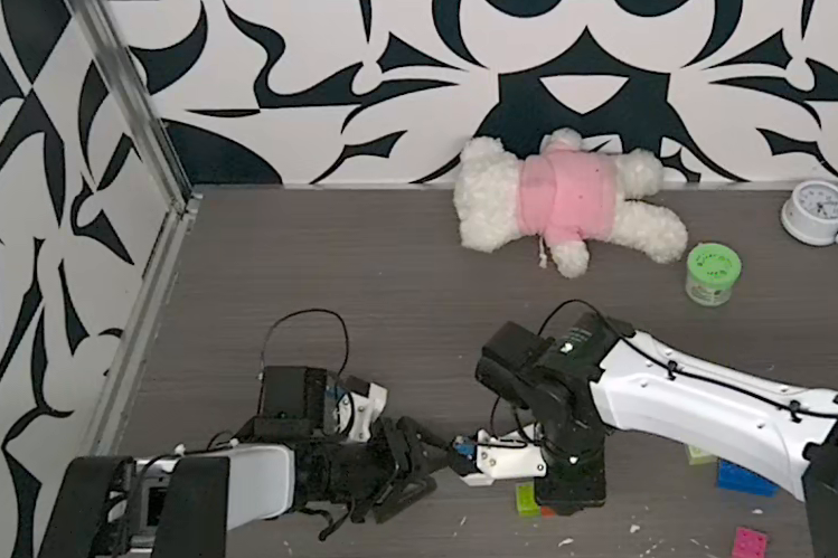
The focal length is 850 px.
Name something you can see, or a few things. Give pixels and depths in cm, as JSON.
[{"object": "pink lego brick", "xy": [749, 546], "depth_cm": 87.9}, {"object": "white alarm clock", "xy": [819, 213], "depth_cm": 116.0}, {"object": "green lidded jar", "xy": [712, 268], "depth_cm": 107.9}, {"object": "white teddy bear pink shirt", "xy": [563, 196], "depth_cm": 109.8}]
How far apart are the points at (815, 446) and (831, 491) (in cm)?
3.5
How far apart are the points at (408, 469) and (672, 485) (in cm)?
29.7
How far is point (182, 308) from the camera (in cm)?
114.1
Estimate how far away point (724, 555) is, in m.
0.89
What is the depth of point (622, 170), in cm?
116.3
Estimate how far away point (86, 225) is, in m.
1.04
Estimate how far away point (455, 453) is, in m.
0.80
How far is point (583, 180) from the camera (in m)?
1.11
